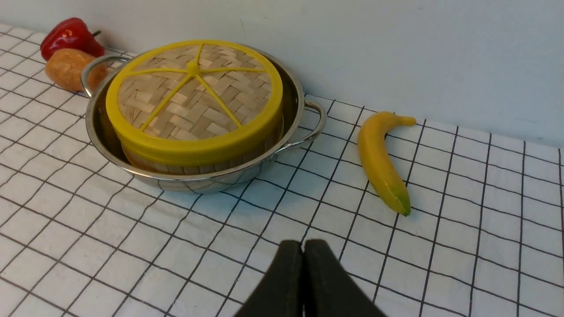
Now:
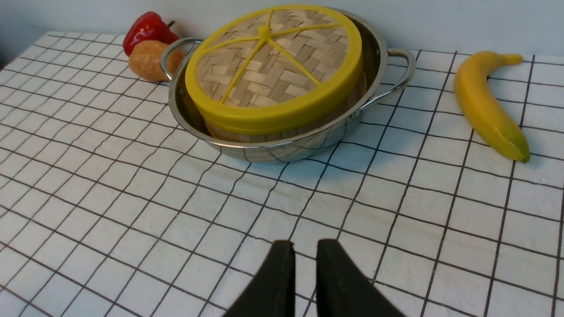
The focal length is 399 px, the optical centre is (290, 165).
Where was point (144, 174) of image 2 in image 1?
[49, 190]
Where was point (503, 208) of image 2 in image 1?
[384, 254]
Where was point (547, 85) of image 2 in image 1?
[432, 148]
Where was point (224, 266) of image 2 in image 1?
[125, 294]
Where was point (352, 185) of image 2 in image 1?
[260, 221]
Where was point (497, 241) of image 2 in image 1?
[376, 284]
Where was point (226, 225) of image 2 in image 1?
[131, 252]
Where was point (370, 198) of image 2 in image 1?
[275, 236]
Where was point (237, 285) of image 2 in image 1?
[135, 315]
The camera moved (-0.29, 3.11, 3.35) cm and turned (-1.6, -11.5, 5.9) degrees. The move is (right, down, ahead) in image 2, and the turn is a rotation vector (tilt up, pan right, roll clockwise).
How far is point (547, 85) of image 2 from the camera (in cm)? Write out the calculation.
Match in image 1: (432, 148)
Lens distortion: small
Without the rotation = (432, 148) rotated by (1.6, 11.5, -5.9) degrees = (527, 114)
Shift in y = 114 − 85 = 29 px
Pixels from centre = 114 − 165 = -51 px
Depth = (focal length × move down − pixels from centre × move ahead) ÷ shift = (399 × 3.11 − (-51) × 3.35) ÷ 29 = (1240.89 − (-170.85)) ÷ 29 = 1411.74 ÷ 29 = 48.7 cm
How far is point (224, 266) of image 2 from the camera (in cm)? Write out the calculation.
Match in image 1: (125, 294)
Lens distortion: small
Without the rotation = (125, 294) rotated by (1.6, 11.5, -5.9) degrees = (226, 286)
Shift in y = 286 − 266 = 20 px
Pixels from centre = 286 − 165 = 121 px
Depth = (focal length × move down − pixels from centre × move ahead) ÷ shift = (399 × 3.11 − 121 × 3.35) ÷ 20 = (1240.89 − 405.35) ÷ 20 = 835.54 ÷ 20 = 41.8 cm
